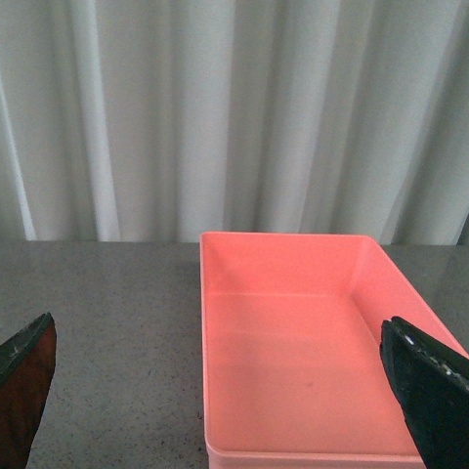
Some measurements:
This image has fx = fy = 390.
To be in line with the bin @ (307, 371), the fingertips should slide 14.2 cm to the right.
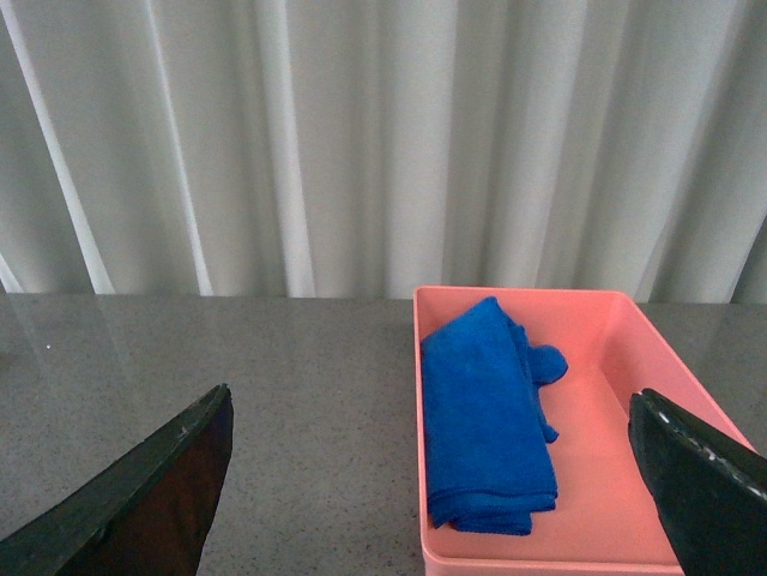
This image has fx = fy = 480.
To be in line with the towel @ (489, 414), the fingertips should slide 8.4 cm to the right.
